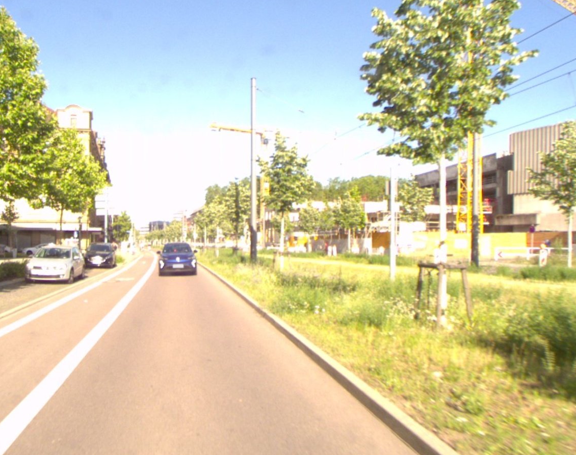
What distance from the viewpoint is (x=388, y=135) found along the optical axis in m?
7.78

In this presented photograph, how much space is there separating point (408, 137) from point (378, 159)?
53cm

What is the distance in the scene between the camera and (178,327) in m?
8.70

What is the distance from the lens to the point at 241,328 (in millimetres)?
8731

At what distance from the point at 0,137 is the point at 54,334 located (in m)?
11.4

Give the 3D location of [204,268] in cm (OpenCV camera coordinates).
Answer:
(-522, 243, 2741)

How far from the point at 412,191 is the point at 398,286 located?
71.1ft

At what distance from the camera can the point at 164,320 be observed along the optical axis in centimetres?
952

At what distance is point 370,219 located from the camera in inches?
2879

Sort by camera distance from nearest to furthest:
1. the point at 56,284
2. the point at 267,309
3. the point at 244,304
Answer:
1. the point at 267,309
2. the point at 244,304
3. the point at 56,284

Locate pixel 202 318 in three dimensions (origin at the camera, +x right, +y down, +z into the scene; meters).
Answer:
(-1.92, 1.97, 9.83)

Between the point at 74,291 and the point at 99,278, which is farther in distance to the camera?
the point at 99,278

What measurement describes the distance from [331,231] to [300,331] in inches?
2691

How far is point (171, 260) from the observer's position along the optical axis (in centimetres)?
2049

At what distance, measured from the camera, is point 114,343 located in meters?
7.24

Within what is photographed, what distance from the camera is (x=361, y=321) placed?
7.90 m

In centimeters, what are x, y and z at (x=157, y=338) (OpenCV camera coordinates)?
(-231, 194, 773)

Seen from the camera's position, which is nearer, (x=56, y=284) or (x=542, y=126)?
(x=56, y=284)

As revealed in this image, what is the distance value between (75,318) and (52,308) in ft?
5.85

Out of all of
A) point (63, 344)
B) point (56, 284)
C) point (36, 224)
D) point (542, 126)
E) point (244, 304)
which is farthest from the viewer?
point (542, 126)

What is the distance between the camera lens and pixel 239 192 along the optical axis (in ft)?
94.8

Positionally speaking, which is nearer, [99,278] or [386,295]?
[386,295]

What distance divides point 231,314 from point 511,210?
260ft
